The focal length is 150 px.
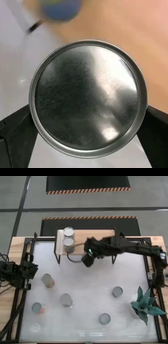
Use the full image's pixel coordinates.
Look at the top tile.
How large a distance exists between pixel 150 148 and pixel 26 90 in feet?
1.044

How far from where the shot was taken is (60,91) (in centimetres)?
8.6

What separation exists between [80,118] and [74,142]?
1.3 centimetres

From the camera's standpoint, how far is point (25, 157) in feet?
0.258

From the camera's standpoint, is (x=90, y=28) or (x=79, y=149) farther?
(x=90, y=28)

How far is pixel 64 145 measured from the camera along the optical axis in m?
0.081

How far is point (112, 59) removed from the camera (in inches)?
3.52

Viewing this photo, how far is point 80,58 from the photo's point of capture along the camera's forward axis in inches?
3.51

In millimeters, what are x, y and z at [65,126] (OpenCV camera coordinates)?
(-10, 23, 83)

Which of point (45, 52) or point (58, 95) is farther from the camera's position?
point (45, 52)

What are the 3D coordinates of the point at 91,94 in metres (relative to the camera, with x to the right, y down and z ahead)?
(0.004, 0.006, 0.087)

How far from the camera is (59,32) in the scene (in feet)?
0.743

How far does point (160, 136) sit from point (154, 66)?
16.5cm

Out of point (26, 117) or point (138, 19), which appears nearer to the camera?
point (26, 117)

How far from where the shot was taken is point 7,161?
0.060m

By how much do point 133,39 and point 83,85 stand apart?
17.2cm

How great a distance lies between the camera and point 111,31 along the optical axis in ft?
0.755
